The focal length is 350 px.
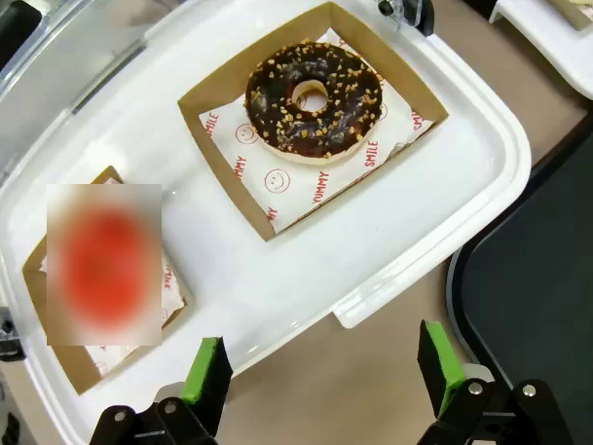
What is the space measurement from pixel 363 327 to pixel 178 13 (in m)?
0.31

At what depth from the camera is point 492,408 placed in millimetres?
84

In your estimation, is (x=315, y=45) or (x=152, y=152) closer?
(x=315, y=45)

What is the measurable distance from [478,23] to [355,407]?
1.081 ft

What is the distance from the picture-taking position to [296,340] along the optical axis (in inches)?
9.37

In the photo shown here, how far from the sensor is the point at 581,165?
21.3cm

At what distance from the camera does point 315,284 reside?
0.774 ft

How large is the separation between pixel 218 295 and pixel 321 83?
16.7 cm

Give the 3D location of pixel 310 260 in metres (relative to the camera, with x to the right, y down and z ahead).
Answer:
(0.009, 0.026, 0.239)

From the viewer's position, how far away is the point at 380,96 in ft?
0.72

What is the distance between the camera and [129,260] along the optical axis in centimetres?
23.4

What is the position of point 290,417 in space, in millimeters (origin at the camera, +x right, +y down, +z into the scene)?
(-5, 142, 230)

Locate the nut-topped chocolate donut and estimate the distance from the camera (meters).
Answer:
(313, 97), 0.239 meters

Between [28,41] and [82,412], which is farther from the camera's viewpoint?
[82,412]

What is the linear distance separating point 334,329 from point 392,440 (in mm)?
96

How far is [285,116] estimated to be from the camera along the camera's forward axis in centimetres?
21.5

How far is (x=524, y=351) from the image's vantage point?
0.20 metres
